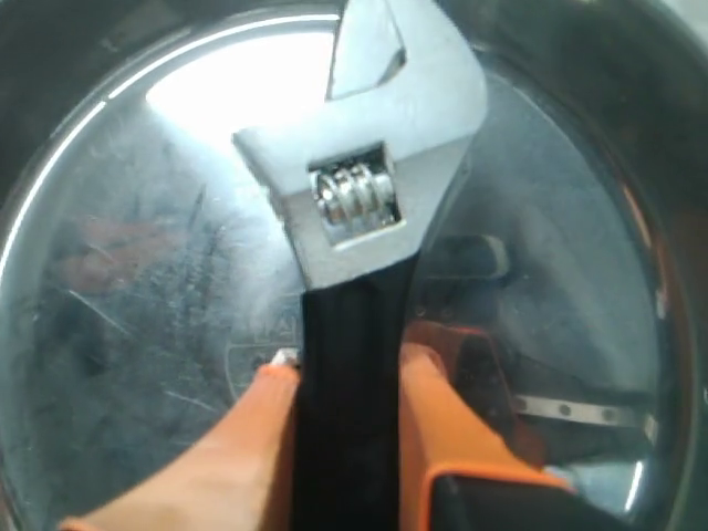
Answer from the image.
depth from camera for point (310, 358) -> 9.7 cm
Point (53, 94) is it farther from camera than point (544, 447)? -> yes
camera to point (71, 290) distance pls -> 16.0 cm
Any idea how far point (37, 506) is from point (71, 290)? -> 6.1 cm
